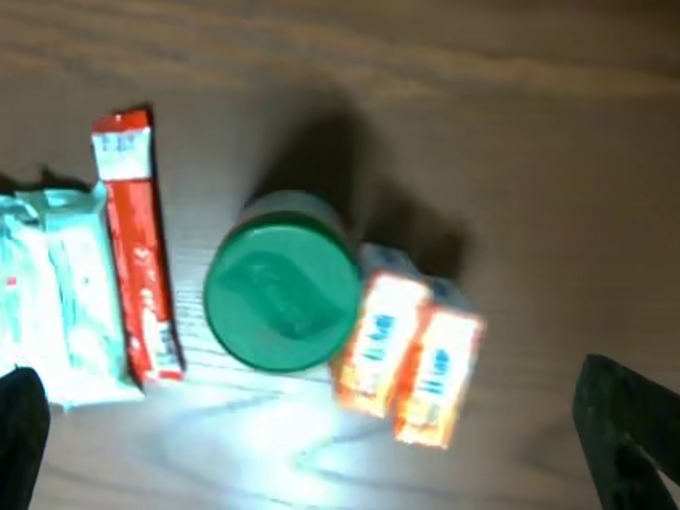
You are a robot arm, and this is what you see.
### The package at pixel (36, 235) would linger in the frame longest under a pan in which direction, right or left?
left

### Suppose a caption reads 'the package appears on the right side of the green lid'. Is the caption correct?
no

